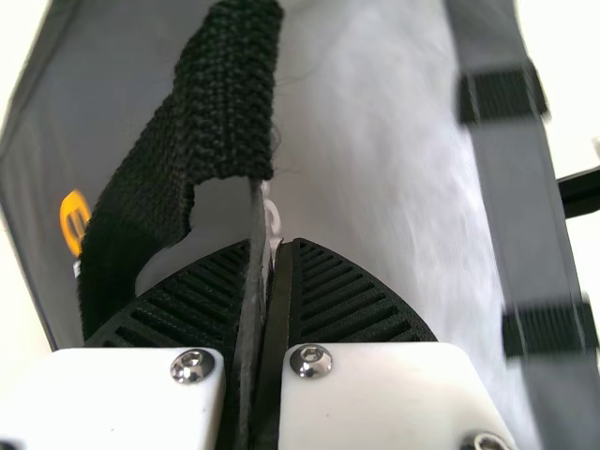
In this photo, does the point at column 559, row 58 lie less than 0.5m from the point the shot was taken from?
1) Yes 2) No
1) Yes
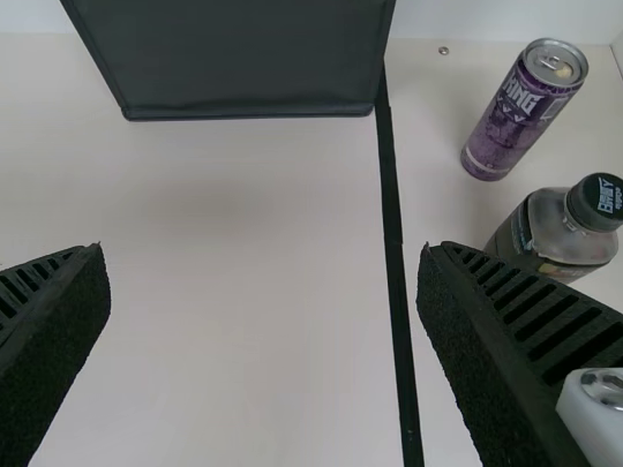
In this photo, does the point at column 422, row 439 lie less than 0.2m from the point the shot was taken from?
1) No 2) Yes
1) No
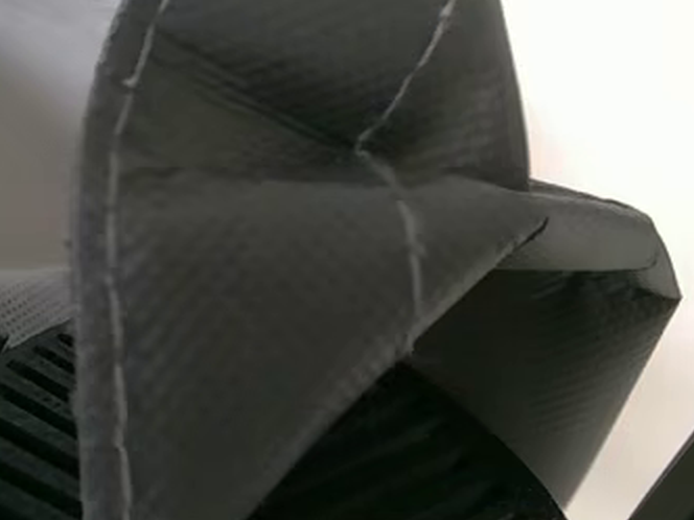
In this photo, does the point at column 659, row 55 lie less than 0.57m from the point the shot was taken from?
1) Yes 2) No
1) Yes
